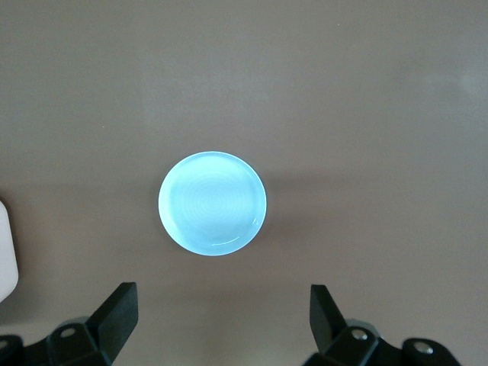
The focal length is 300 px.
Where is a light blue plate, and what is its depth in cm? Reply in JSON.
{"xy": [212, 194], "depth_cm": 51.8}
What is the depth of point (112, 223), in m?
0.52
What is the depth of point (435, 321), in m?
0.60
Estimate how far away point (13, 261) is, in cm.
50.1
